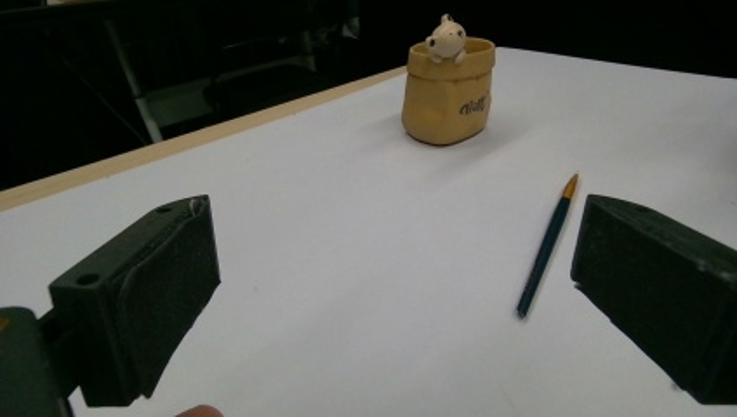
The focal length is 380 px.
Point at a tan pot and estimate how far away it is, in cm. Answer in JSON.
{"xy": [445, 106], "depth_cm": 32.6}
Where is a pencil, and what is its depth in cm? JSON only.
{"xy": [564, 204], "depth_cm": 25.2}
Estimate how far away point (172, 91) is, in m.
1.49
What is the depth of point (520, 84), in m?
0.47
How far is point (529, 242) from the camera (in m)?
0.23
